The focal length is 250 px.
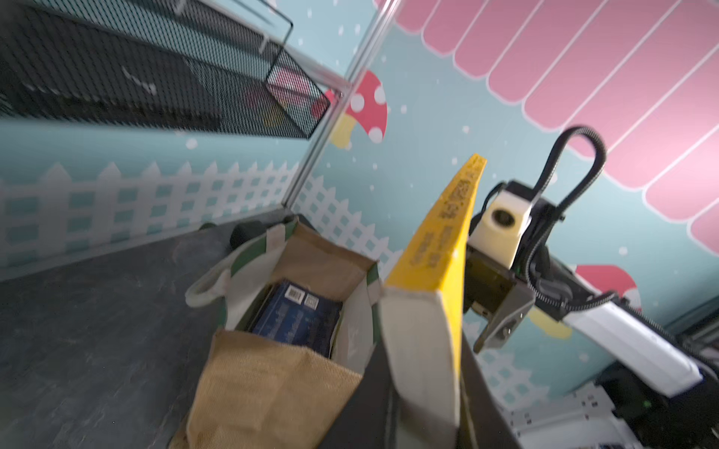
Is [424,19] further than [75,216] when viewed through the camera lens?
Yes

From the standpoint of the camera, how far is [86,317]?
35.8cm

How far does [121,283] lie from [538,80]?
0.904 meters

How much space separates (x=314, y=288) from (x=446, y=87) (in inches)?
22.65

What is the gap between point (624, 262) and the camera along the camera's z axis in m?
0.563

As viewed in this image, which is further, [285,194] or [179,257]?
[285,194]

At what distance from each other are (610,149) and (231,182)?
0.878m

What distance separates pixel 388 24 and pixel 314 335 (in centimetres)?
73.6

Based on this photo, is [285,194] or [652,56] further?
[285,194]

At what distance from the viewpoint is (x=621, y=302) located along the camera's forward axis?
318 mm

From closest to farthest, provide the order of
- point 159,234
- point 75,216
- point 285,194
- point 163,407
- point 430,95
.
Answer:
1. point 163,407
2. point 75,216
3. point 159,234
4. point 430,95
5. point 285,194

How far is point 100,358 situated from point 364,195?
0.624 meters

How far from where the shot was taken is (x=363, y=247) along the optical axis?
80.8 centimetres

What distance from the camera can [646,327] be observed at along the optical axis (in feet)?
0.997

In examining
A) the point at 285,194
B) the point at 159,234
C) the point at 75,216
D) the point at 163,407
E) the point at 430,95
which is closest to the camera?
the point at 163,407

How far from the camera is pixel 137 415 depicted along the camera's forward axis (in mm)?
318

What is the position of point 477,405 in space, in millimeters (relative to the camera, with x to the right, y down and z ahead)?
(29, 43, 61)

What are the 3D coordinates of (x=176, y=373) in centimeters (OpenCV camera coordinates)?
(-27.0, 21.7, 37.0)

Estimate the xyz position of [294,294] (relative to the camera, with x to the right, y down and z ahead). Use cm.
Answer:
(-13.4, 15.0, 51.7)

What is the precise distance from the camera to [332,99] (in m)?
0.729

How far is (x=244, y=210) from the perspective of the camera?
744mm

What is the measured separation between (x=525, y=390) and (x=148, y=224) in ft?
3.099

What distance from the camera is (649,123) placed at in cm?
51.0
